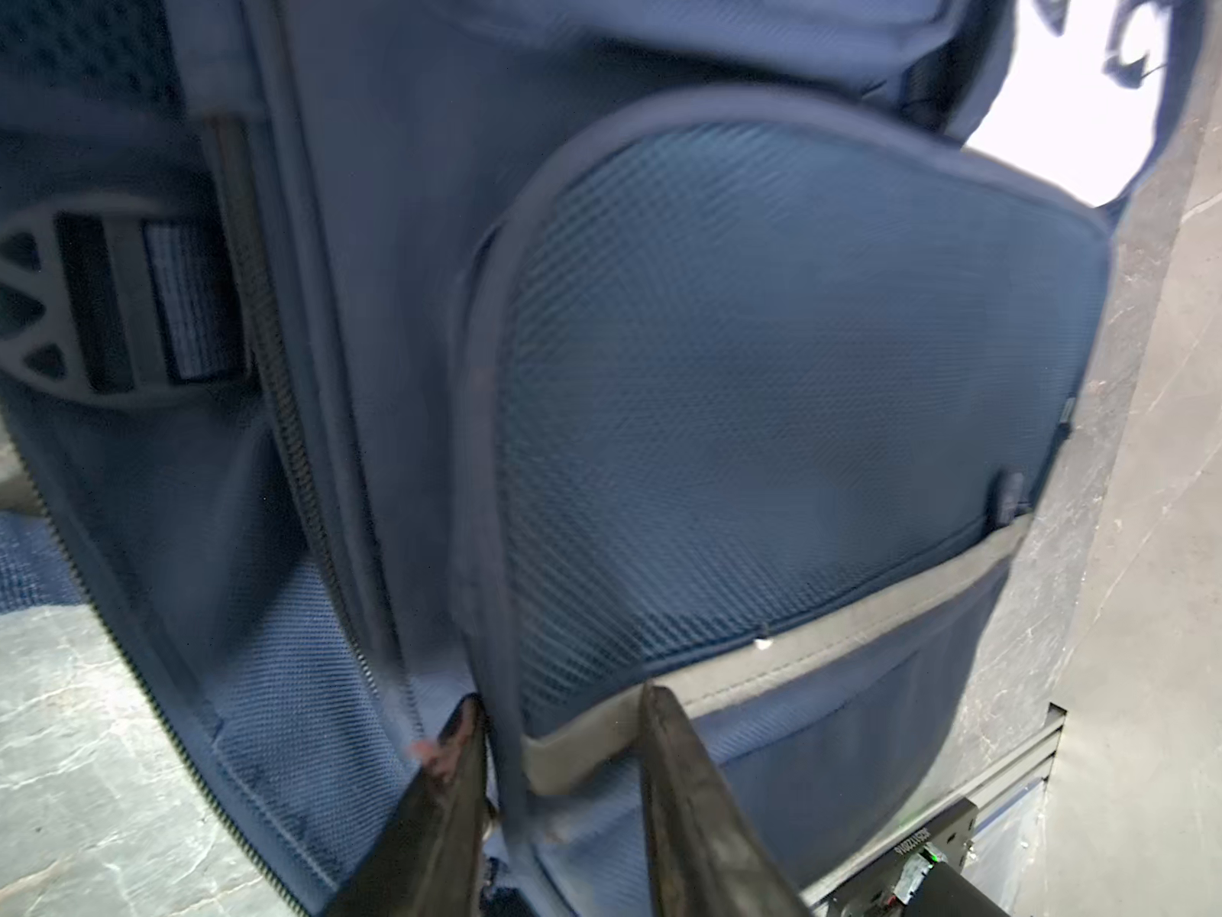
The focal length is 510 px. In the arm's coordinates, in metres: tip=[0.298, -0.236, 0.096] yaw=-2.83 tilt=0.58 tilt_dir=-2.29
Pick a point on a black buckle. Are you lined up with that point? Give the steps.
Black buckle: at (73, 310)
Where the gripper would land: (563, 737)
Gap right in the image: about -0.071 m
Gap up in the image: about 0.071 m
Image right, in the arm's axes = (cos(yaw), sin(yaw)) = (cos(-2.83), sin(-2.83)) = (-0.952, -0.307)
Image up, in the arm's axes = (-sin(yaw), cos(yaw)) = (0.307, -0.952)
Move = gap right * image right + gap up * image up = -0.071 * (-0.952, -0.307) + 0.071 * (0.307, -0.952) = (0.089, -0.046) m
Target = tip + move = (0.298, -0.236) + (0.089, -0.046) = (0.387, -0.282) m
Length of the move = sqrt(0.089^2 + (-0.046)^2) = 0.100 m
Lined up (within 0.02 m)? 0.100 >= 0.02, so no
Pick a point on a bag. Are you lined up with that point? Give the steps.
Bag: at (391, 238)
Where the gripper would land: (563, 737)
Gap right in the image: about -0.023 m
Gap up in the image: about 0.081 m
Image right, in the arm's axes = (cos(yaw), sin(yaw)) = (cos(-2.83), sin(-2.83)) = (-0.952, -0.307)
Image up, in the arm's axes = (-sin(yaw), cos(yaw)) = (0.307, -0.952)
Move = gap right * image right + gap up * image up = -0.023 * (-0.952, -0.307) + 0.081 * (0.307, -0.952) = (0.047, -0.070) m
Target = tip + move = (0.298, -0.236) + (0.047, -0.070) = (0.345, -0.306) m
Length of the move = sqrt(0.047^2 + (-0.070)^2) = 0.084 m
Lined up (within 0.02 m)? 0.084 >= 0.02, so no
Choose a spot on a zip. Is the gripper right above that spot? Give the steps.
Zip: at (279, 413)
Where the gripper would land: (563, 737)
Gap right in the image: about -0.040 m
Gap up in the image: about 0.056 m
Image right, in the arm's axes = (cos(yaw), sin(yaw)) = (cos(-2.83), sin(-2.83)) = (-0.952, -0.307)
Image up, in the arm's axes = (-sin(yaw), cos(yaw)) = (0.307, -0.952)
Move = gap right * image right + gap up * image up = -0.040 * (-0.952, -0.307) + 0.056 * (0.307, -0.952) = (0.055, -0.041) m
Target = tip + move = (0.298, -0.236) + (0.055, -0.041) = (0.353, -0.277) m
Length of the move = sqrt(0.055^2 + (-0.041)^2) = 0.069 m
Lined up (within 0.02 m)? 0.069 >= 0.02, so no
